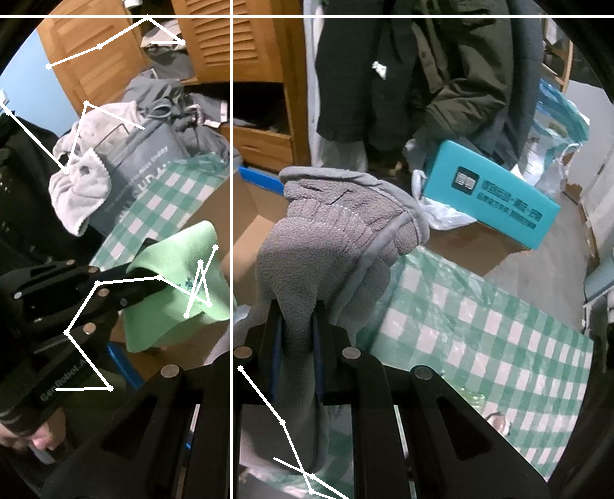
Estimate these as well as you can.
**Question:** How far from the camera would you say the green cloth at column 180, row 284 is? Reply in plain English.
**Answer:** The depth of the green cloth at column 180, row 284 is 0.138 metres.

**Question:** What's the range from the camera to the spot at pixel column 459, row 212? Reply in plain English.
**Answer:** The z-distance from the camera to the spot at pixel column 459, row 212 is 0.418 metres.

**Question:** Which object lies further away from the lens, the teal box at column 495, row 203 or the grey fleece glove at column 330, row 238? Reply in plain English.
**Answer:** Comparing the teal box at column 495, row 203 with the grey fleece glove at column 330, row 238, the object at greater depth is the teal box.

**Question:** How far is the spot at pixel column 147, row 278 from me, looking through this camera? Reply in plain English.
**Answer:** The camera sees the spot at pixel column 147, row 278 at a depth of 0.121 metres.

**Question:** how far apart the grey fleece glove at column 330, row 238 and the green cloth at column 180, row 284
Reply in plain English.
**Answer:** The actual distance between the grey fleece glove at column 330, row 238 and the green cloth at column 180, row 284 is close to 0.098 metres.

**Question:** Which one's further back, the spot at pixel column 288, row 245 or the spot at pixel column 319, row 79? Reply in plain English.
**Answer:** In this photo, of the spot at pixel column 288, row 245 and the spot at pixel column 319, row 79, the more distant one is the spot at pixel column 319, row 79.

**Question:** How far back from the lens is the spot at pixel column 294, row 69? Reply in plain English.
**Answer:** Measured from the camera, the spot at pixel column 294, row 69 is 0.550 metres away.

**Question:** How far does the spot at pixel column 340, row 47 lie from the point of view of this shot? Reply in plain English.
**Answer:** Looking through the camera, the spot at pixel column 340, row 47 is about 0.350 metres away.

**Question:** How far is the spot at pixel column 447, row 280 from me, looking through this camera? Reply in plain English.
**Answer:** In this image, the depth of the spot at pixel column 447, row 280 is roughly 0.299 metres.

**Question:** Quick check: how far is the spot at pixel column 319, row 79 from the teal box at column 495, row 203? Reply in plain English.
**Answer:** distance from the spot at pixel column 319, row 79 to the teal box at column 495, row 203 is roughly 0.472 metres

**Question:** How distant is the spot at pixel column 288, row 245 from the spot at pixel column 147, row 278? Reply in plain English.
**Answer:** The actual distance between the spot at pixel column 147, row 278 and the spot at pixel column 288, row 245 is close to 0.087 metres.

